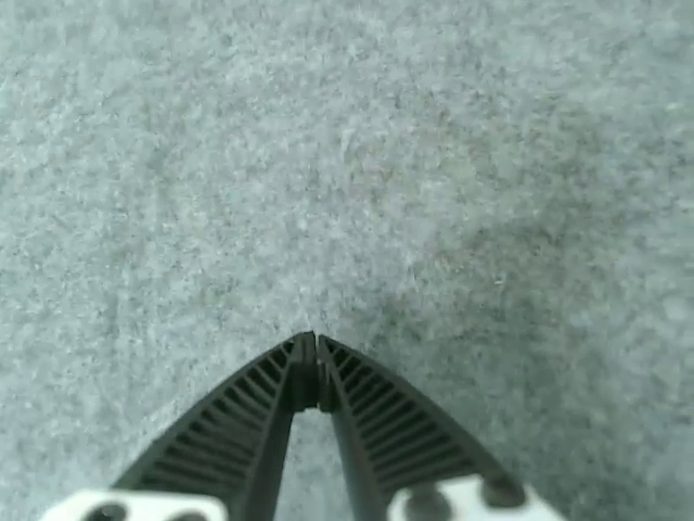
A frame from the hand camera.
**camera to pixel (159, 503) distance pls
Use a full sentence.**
Measured from the camera, pixel (159, 503) is 2.9 in away.

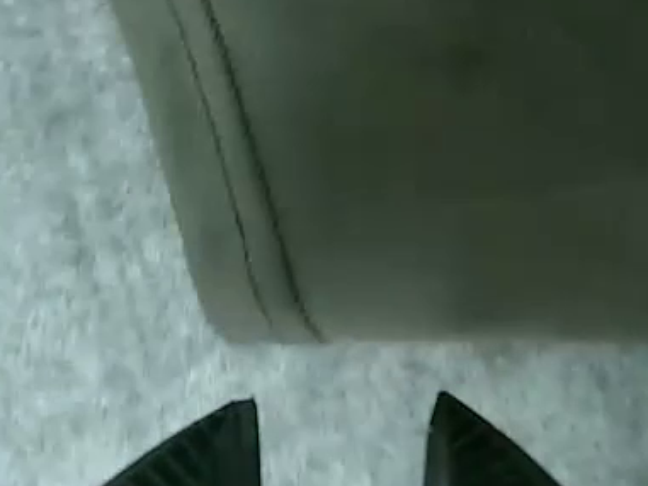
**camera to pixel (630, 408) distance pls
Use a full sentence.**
Measured from the camera, pixel (630, 408) is 6.7 in away.

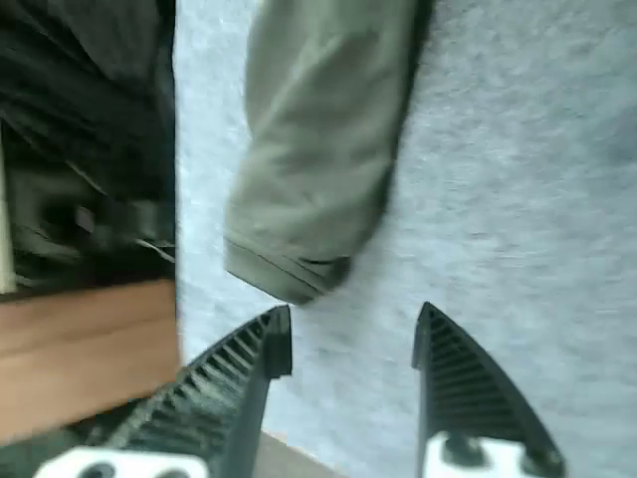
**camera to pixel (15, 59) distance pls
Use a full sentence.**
Measured from the camera, pixel (15, 59) is 23.9 in away.

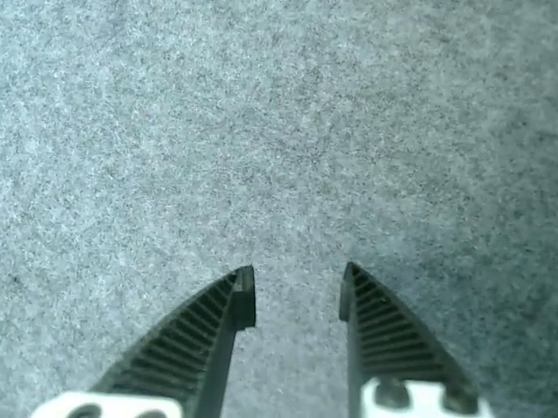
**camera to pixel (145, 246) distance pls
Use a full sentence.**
Measured from the camera, pixel (145, 246) is 8.3 in away.

